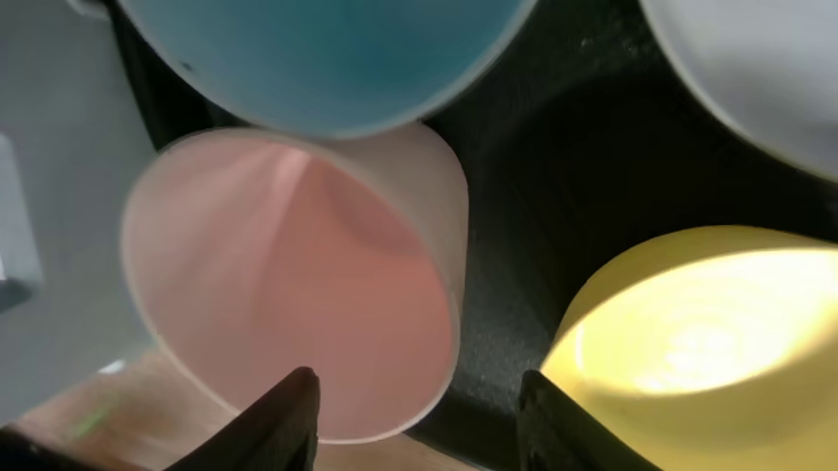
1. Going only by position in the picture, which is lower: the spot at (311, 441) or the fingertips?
the spot at (311, 441)
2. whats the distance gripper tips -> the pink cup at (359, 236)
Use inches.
3.0
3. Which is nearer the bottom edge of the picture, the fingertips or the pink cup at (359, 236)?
the fingertips
